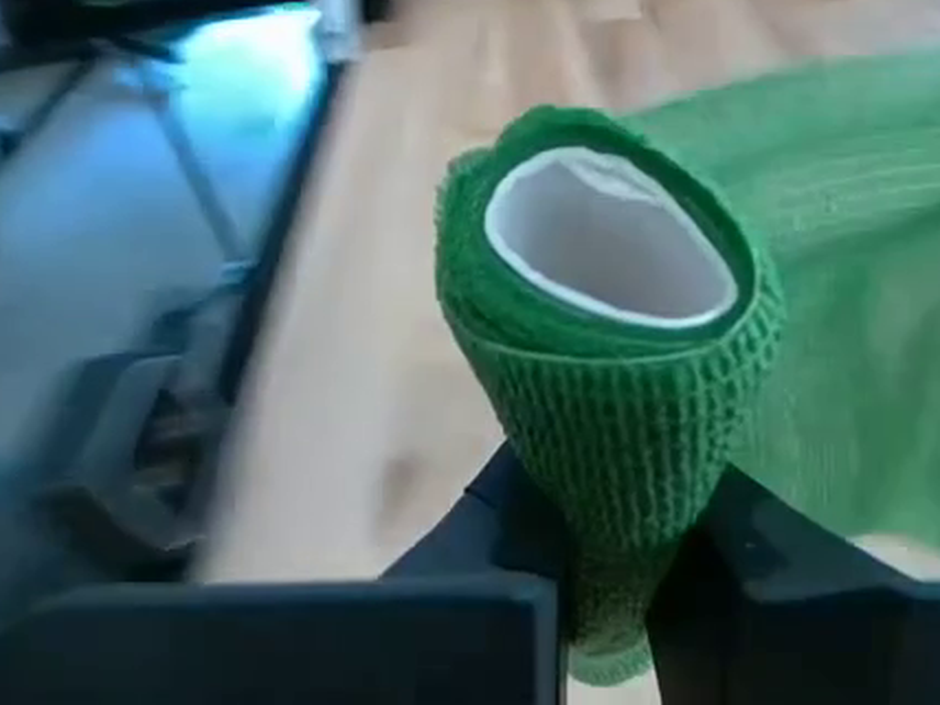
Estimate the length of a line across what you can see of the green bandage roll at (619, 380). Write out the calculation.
True span ≈ 2.8 cm
Opposite edges: (502, 422), (779, 323)
Apparent span = √((779 − 502)² + (422 − 323)²) = 294 px
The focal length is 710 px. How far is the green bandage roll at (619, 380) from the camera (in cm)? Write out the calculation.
Depth = focal length × true span / apparent span = 710 × 2.8 / 294 = 6.8 cm
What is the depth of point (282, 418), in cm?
24.1
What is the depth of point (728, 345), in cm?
6.5
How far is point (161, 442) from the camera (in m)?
0.194
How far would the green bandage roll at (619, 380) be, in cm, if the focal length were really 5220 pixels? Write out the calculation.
Depth = focal length × true span / apparent span = 5220 × 2.8 / 294 = 49.7 cm
